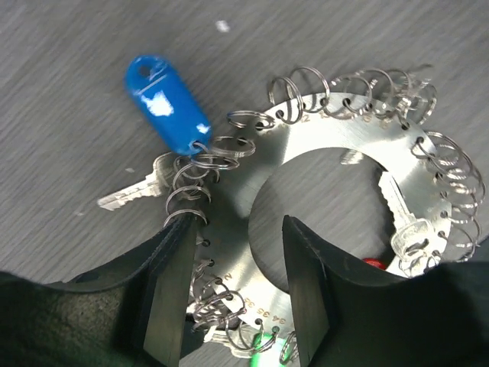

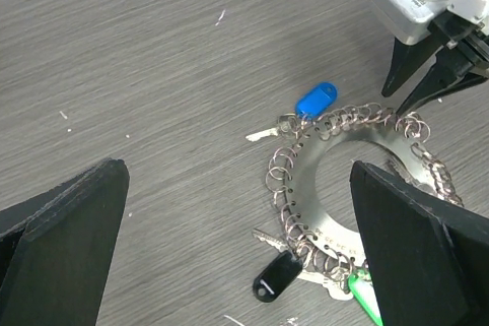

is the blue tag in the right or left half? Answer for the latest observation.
right

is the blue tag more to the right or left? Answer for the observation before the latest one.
left

